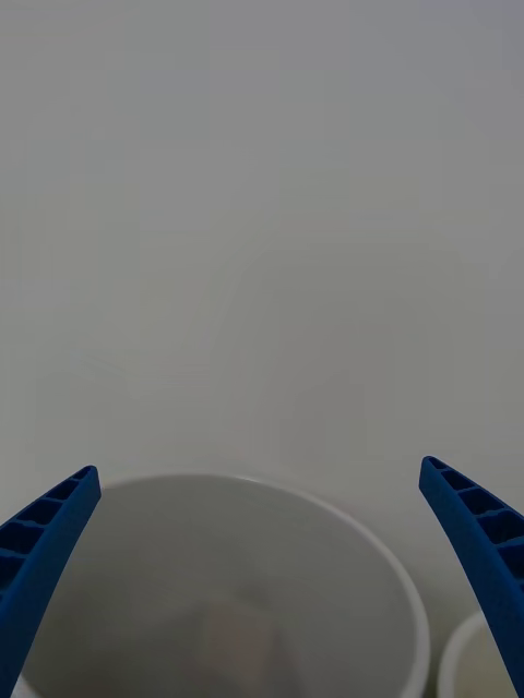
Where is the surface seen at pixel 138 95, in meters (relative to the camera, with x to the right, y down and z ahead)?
(-0.105, -0.219, 0.364)

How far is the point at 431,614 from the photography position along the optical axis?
27.6 cm

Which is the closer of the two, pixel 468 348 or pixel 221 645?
pixel 468 348

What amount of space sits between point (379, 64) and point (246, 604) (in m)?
0.374

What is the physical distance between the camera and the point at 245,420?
0.325 meters

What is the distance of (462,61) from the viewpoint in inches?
10.05

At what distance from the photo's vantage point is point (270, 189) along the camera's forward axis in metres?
0.316

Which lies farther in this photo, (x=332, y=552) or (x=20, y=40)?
(x=20, y=40)

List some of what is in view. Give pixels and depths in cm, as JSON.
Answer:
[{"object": "gray bin", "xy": [274, 488], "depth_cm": 30.5}]

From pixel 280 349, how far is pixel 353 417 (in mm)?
69

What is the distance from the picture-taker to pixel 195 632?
0.288m

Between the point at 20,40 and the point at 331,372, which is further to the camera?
the point at 20,40

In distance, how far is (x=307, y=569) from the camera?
0.920 feet

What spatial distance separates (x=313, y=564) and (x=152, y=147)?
347 millimetres

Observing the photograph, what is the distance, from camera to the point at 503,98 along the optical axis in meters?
0.244

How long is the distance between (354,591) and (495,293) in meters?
0.195

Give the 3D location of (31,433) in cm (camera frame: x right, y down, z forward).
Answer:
(-24.4, 8.9, 45.2)

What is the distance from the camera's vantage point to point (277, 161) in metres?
0.313
